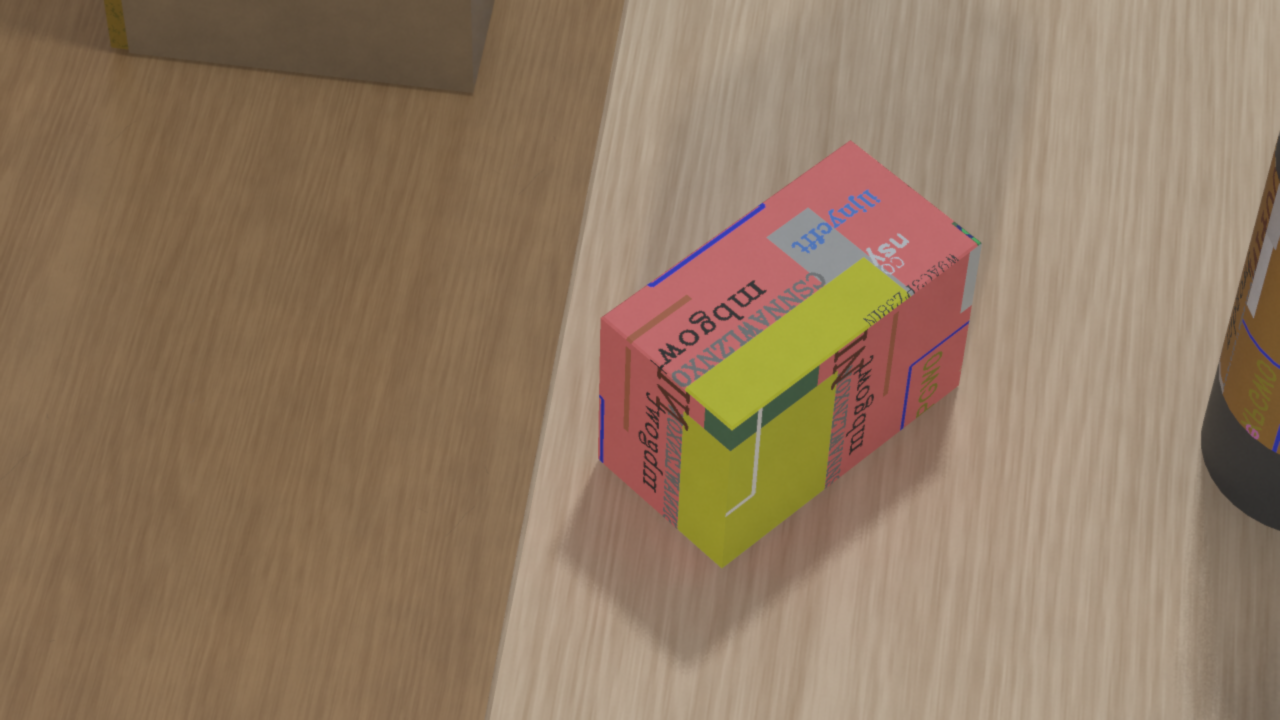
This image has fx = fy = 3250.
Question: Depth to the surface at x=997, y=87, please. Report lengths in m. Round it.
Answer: 1.3 m.

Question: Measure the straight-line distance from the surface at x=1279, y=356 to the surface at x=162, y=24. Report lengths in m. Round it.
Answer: 1.5 m.

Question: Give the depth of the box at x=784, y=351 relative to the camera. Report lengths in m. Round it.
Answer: 1.1 m.

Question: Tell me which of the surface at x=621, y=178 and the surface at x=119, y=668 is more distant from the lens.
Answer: The surface at x=119, y=668.

